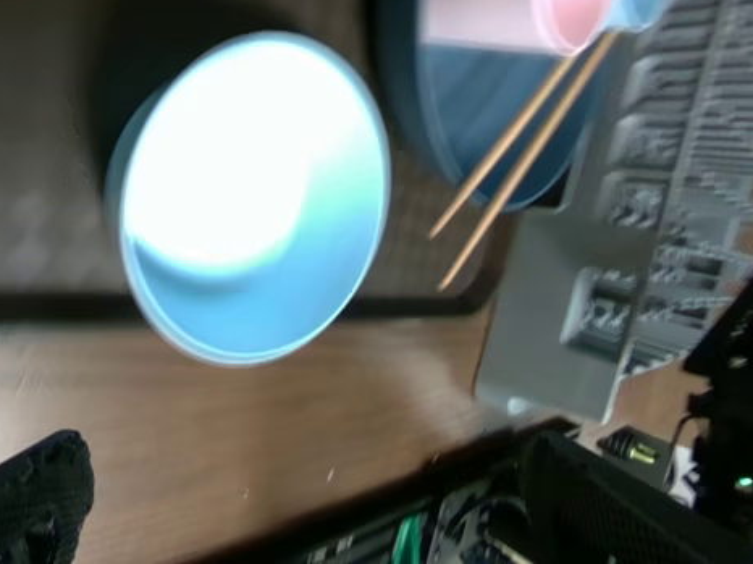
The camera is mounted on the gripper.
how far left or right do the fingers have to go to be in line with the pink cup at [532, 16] The left/right gap between the gripper fingers and the pink cup at [532, 16] measures 9.4 centimeters to the right.
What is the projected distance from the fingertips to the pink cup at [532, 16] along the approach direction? The axial distance from the jaws to the pink cup at [532, 16] is 16.8 centimeters.
